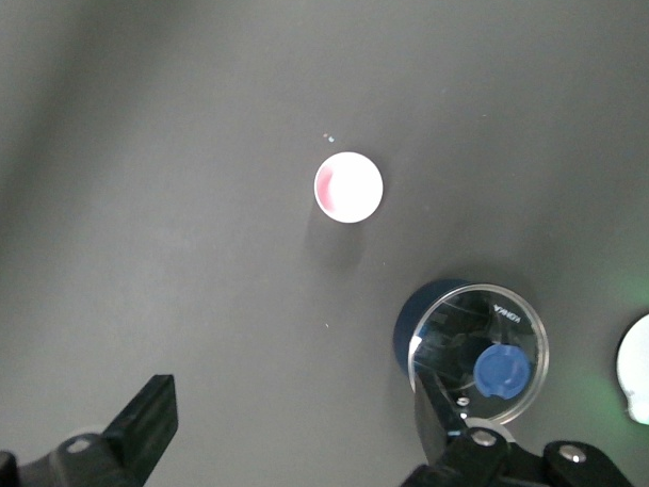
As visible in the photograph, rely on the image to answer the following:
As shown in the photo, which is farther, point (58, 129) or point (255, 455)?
point (255, 455)

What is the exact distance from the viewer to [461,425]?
0.383 feet

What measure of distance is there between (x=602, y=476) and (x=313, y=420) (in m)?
0.488

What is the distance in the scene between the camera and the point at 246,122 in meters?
0.511

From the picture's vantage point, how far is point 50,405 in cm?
49.7

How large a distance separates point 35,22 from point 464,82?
0.526 metres

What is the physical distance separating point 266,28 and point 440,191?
301 millimetres

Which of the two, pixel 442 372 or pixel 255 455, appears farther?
pixel 255 455

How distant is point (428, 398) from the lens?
5.13 inches

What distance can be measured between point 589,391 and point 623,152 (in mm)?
340

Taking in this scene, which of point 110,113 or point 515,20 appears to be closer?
point 110,113

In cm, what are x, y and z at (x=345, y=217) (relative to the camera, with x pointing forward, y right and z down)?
(45.2, 2.3, -2.8)

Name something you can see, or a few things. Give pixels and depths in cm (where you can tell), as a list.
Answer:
- cup [350, 188]: 45.5 cm
- glass-lidded saucepan [475, 353]

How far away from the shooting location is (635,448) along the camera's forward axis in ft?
1.951

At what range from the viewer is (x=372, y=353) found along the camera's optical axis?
1.779ft

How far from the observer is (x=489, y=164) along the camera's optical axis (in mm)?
551

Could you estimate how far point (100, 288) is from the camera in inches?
19.62

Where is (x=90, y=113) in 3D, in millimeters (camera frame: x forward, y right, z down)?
(488, -280, -155)
